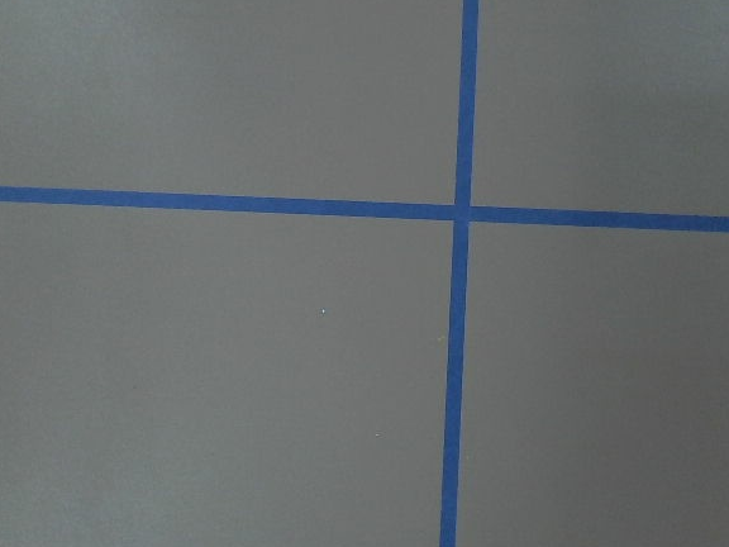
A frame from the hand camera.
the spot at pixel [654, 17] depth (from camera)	37.6 cm.
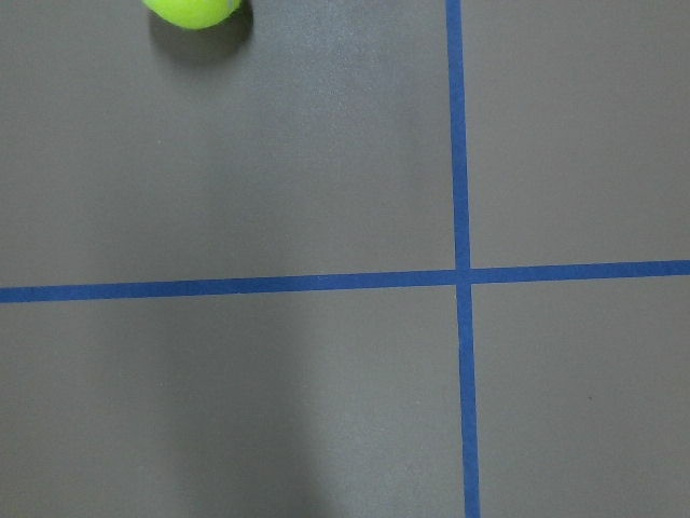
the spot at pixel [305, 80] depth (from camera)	33.2 cm.
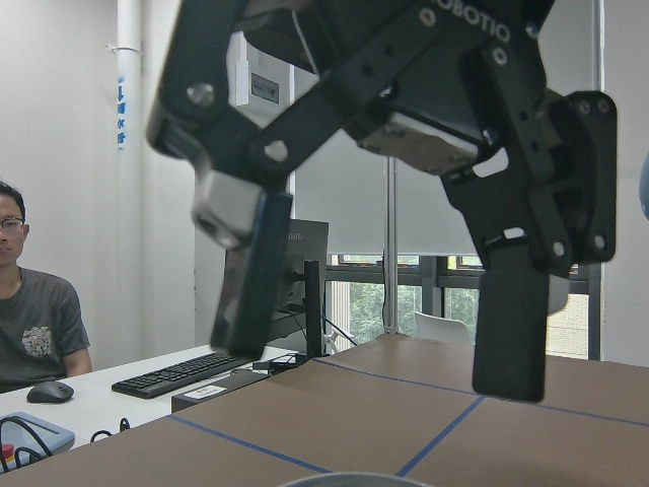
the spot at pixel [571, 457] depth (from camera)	63.2 cm.
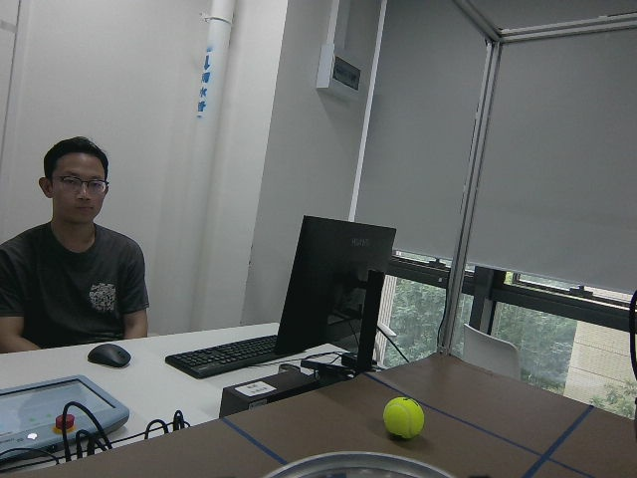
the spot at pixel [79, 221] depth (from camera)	142.8 cm.
